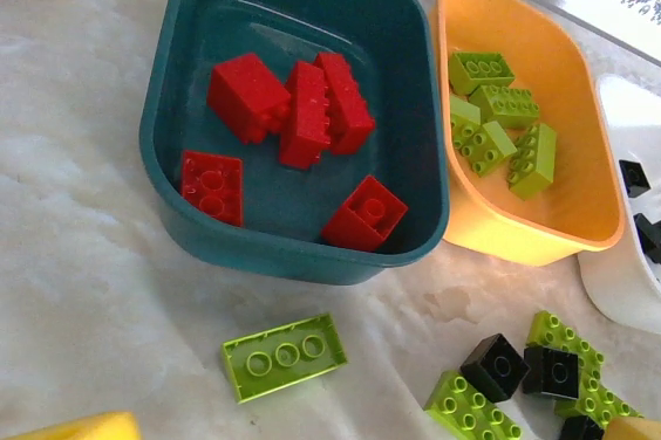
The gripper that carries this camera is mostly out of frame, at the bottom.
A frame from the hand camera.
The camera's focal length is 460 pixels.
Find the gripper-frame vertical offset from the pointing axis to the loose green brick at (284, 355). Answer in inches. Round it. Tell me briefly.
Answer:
Move the gripper 3 inches down.
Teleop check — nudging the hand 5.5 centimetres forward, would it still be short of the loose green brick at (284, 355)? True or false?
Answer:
True
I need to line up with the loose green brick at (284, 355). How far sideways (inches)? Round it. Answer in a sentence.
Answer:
Relative to the jaws, the side-to-side position of the loose green brick at (284, 355) is 2 inches left.
